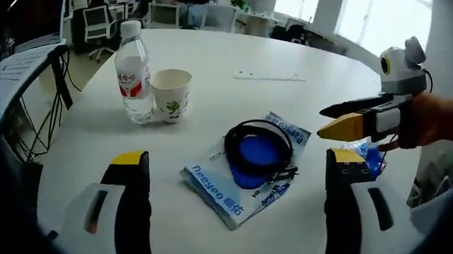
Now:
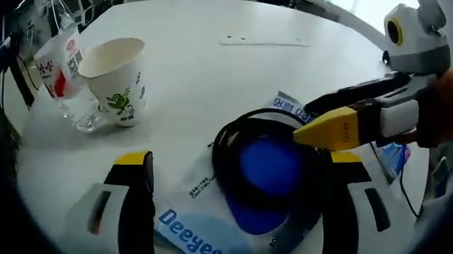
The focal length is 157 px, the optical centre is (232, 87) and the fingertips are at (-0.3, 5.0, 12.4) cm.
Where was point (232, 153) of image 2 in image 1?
[235, 142]
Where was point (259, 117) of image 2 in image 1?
[253, 125]
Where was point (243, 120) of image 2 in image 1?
[241, 126]
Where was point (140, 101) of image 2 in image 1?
[184, 108]
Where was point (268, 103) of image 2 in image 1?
[262, 117]
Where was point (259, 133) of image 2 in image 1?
[253, 132]
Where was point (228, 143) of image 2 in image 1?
[233, 136]
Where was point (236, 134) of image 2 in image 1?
[237, 133]
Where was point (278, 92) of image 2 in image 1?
[270, 112]
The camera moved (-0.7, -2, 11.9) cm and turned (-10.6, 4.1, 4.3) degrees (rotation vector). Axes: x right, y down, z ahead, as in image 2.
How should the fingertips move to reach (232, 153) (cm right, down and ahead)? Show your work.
Same point in image 1: (235, 142)
Lens distortion: small
Without the rotation = (235, 142) rotated by (10.6, -4.1, -4.3) degrees = (227, 111)
Shift in y = 111 − 153 = -42 px
Pixels from centre = 111 − 87 = 24 px
Depth = (focal length × move down − pixels from centre × move ahead) / shift = (157 × (-2) − 24 × 11.9) / (-42) = (-314 − 285.6) / (-42) = -599.6 / (-42) = 14.3 cm
Right of the camera ≈ 0.0 cm
Down from the camera ≈ 6.5 cm
From the fingertips = (right, down, depth) − fingertips = (0.0, 6.5, 14.3) − (-0.3, 5.0, 12.4) = (0.3, 1.5, 1.9) cm
Would closing now pinch that exact spot? no
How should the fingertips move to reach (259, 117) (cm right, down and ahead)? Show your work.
Same point in image 1: (253, 125)
Lens distortion: small
Without the rotation = (253, 125) rotated by (10.6, -4.1, -4.3) degrees = (243, 94)
Shift in y = 94 − 117 = -23 px
Pixels from centre = 94 − 87 = 7 px
Depth = (focal length × move down − pixels from centre × move ahead) / shift = (157 × (-2) − 7 × 11.9) / (-23) = (-314 − 83.3) / (-23) = -397.3 / (-23) = 17.3 cm
Right of the camera ≈ 3.1 cm
Down from the camera ≈ 3.5 cm
From the fingertips = (right, down, depth) − fingertips = (3.1, 3.5, 17.3) − (-0.3, 5.0, 12.4) = (3.4, -1.5, 4.9) cm
Would closing now pinch that exact spot? no
